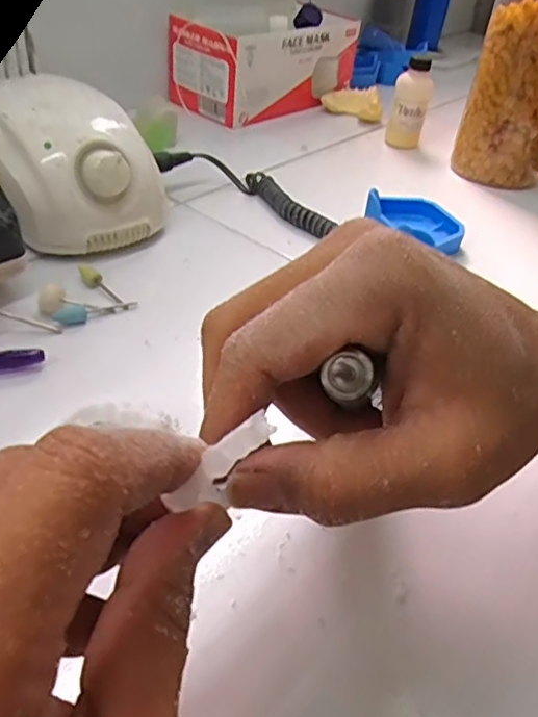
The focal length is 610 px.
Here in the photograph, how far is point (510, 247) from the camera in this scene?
53.8 centimetres

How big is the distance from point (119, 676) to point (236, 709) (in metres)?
0.093

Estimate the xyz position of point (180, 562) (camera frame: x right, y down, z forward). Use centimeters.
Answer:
(-2.2, 5.2, 15.4)

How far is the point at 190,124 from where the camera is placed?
0.637 metres

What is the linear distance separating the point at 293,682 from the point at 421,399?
119mm

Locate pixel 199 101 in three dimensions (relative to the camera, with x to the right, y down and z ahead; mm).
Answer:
(-73, -271, 641)

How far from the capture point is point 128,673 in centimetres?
13.5

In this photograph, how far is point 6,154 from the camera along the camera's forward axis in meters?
0.394

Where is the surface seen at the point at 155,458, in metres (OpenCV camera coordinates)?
(-0.025, 0.022, 0.133)

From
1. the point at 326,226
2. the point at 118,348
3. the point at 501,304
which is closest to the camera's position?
the point at 501,304

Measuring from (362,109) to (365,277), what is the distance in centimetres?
56.8

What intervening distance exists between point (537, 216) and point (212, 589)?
0.452 meters

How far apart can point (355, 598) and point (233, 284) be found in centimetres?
22.6

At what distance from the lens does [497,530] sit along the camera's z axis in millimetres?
282

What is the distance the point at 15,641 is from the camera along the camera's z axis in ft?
0.327

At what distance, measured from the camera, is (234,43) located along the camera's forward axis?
577mm

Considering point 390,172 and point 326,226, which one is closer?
point 326,226

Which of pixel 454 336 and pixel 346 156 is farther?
pixel 346 156

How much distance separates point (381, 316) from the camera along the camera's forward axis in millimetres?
169

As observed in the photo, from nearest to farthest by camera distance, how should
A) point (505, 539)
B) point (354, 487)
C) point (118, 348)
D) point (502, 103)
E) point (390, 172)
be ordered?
point (354, 487) → point (505, 539) → point (118, 348) → point (502, 103) → point (390, 172)

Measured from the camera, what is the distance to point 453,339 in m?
0.169

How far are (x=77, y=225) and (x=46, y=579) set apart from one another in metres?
0.329

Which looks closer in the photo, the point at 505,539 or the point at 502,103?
the point at 505,539
